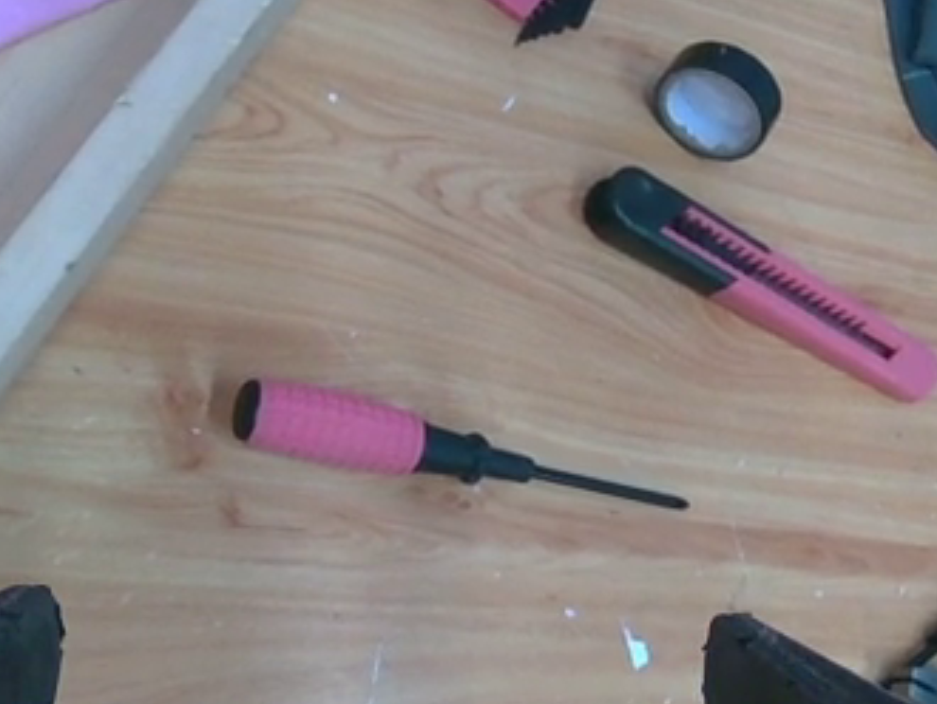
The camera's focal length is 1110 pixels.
One person says the tape roll at (x=719, y=92) is left of the pink-handled screwdriver at (x=316, y=424) in the camera view; another says right. Which word did the correct person use: right or left?
=> Right
Which direction, right or left from the camera's perspective, does the pink-handled screwdriver at (x=316, y=424) travel if someone pushes it directly away from the pink utility knife at (x=651, y=220)?
=> Left
If arms enter from the left and right edges of the photo and the nearer arm always does the grasp, should the left arm take the pink utility knife at (x=651, y=220)?
=> No
Treated as a south-up map, would the tape roll at (x=719, y=92) lie to the south of the pink utility knife at (x=651, y=220)?
=> Yes
